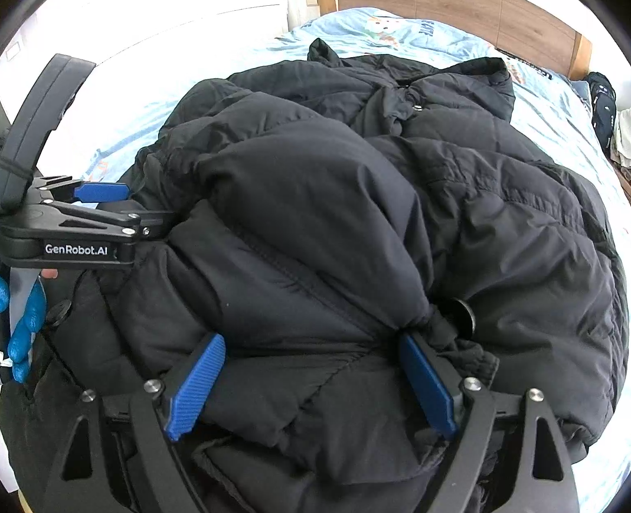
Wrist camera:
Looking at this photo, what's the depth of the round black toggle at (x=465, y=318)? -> The camera is 10.6 centimetres from the round black toggle at (x=465, y=318).
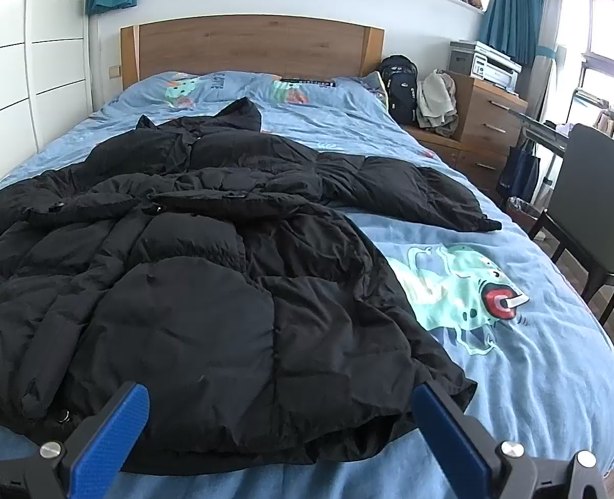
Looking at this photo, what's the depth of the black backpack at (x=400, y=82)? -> The camera is 154.6 centimetres from the black backpack at (x=400, y=82).
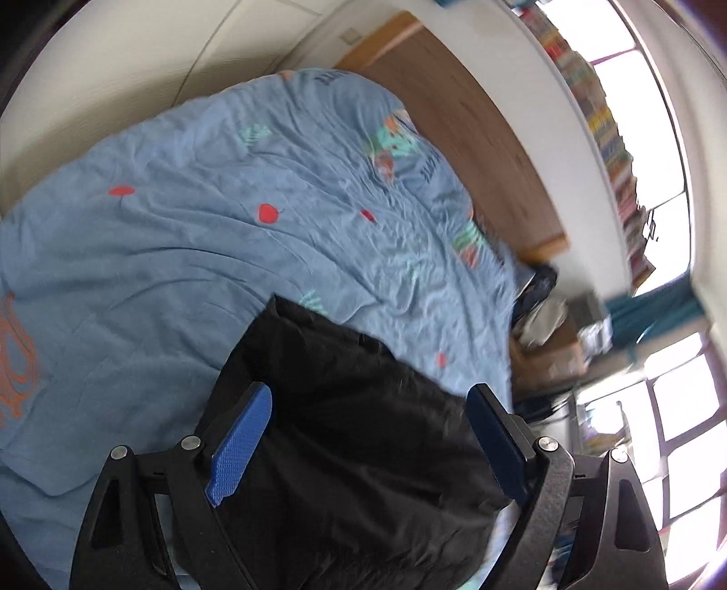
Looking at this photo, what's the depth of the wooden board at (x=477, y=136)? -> The camera is 106.5 centimetres from the wooden board at (x=477, y=136).
